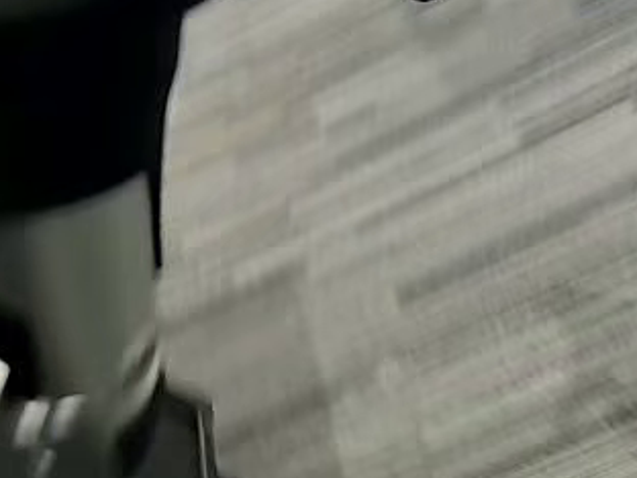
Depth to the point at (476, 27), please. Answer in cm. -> About 90.8 centimeters from the camera.
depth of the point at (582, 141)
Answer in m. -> That's 0.720 meters.
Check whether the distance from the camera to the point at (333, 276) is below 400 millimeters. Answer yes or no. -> No.
